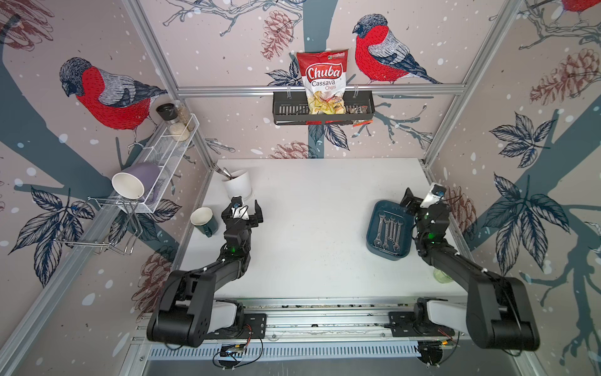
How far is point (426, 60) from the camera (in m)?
0.895
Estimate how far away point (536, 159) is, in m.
0.678
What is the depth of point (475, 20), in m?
0.781
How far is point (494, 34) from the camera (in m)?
0.784
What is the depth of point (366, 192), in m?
1.114
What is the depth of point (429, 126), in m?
1.143
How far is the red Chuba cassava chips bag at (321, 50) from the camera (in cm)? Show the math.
Real size ≈ 18.3 cm
Edge pixels: (295, 52), (347, 49)
Size in the image = √((347 − 295)² + (52 − 49)²) = 52 px
Focal length ≈ 230 px
Distance = focal length × real size / size in the image = 230 × 18.3 / 52 = 80.9 cm
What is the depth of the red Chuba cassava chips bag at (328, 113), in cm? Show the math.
Real size ≈ 14.1 cm
Edge pixels: (310, 113), (346, 113)
Size in the image = 346 − 310 = 36 px
Distance = focal length × real size / size in the image = 230 × 14.1 / 36 = 90.1 cm
